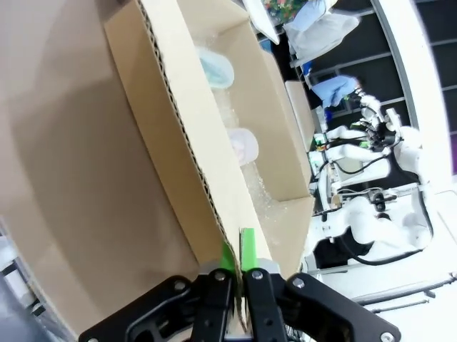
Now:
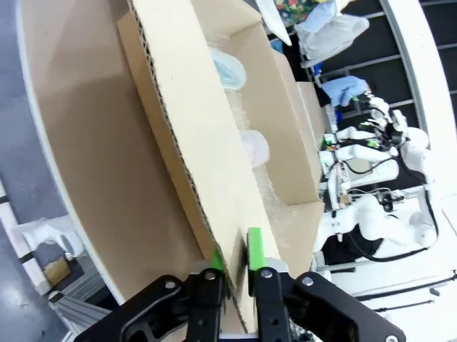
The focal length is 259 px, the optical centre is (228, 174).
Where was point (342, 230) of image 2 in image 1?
[333, 234]
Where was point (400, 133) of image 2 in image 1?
[394, 133]
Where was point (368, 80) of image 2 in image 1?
[357, 77]
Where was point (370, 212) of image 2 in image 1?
[363, 215]
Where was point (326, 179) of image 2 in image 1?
[316, 180]
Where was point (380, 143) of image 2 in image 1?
[373, 144]
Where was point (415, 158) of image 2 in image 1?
[409, 158]
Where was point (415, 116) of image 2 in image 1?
[407, 114]
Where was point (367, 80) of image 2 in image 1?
[357, 77]
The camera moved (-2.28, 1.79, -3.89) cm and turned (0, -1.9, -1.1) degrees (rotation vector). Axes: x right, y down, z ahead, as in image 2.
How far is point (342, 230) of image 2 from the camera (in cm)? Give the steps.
In image 1: (333, 234)
Lens distortion: too large to triangulate
Depth by eye ~ 110.7 cm
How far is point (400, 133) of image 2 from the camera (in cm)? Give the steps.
In image 1: (394, 133)
Lens distortion: too large to triangulate
Depth by eye ~ 85.1 cm
